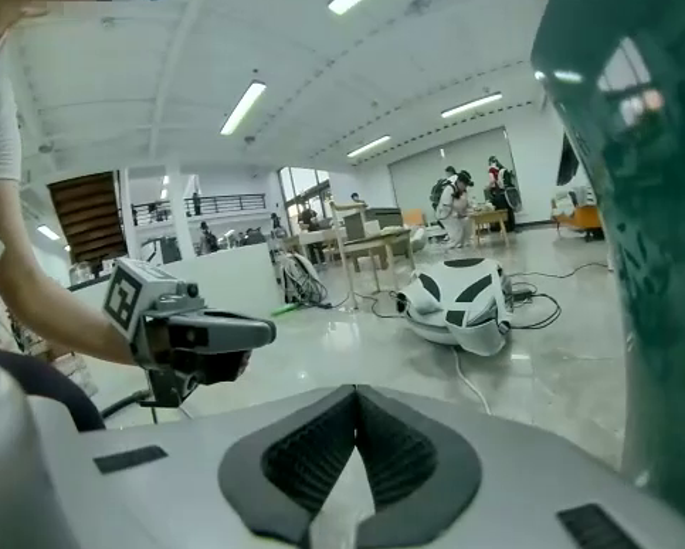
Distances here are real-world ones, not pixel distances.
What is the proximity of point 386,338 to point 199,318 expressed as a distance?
2.580ft

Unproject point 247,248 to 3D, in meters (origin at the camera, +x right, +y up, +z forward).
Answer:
(-0.737, 0.198, 1.596)

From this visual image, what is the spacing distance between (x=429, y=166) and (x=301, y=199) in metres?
3.420

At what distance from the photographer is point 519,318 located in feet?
2.234

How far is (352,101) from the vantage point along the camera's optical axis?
321.6 centimetres

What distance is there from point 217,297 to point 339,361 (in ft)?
3.505

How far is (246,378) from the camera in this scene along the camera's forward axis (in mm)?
784

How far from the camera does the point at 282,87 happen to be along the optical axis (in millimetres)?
2539

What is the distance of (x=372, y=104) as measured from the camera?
11.101ft

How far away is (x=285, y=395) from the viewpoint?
635 millimetres

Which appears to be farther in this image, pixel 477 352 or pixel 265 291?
pixel 265 291

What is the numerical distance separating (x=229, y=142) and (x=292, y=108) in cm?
146.1

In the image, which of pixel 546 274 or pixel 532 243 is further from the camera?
pixel 532 243

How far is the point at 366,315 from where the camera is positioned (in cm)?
119.2

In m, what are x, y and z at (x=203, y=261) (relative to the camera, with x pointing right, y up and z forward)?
(-0.948, 0.088, 1.335)

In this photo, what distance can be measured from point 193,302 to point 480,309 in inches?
25.18

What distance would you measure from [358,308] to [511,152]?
5.578 m

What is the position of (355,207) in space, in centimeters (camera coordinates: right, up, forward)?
(8.7, 47.1, 147.3)

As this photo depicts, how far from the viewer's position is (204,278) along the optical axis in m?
1.339

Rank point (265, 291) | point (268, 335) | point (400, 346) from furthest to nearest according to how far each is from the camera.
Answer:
point (265, 291)
point (400, 346)
point (268, 335)

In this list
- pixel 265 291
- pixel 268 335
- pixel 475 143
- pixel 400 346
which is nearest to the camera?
pixel 268 335

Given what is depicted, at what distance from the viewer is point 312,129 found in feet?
12.789

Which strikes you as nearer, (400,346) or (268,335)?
(268,335)
